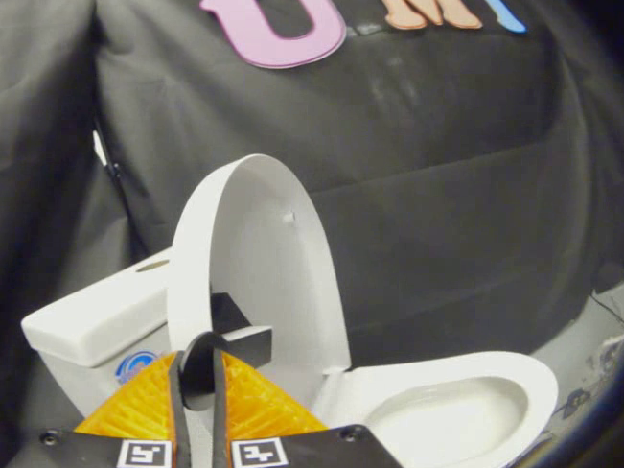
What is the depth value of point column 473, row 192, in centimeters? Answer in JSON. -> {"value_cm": 70.0}
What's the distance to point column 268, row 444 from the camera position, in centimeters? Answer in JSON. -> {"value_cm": 6.6}
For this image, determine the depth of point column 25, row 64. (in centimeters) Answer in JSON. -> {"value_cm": 30.8}
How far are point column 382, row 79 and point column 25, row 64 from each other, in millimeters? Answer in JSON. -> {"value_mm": 732}
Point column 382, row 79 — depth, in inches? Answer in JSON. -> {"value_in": 24.0}
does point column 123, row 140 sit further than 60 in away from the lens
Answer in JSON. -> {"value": false}
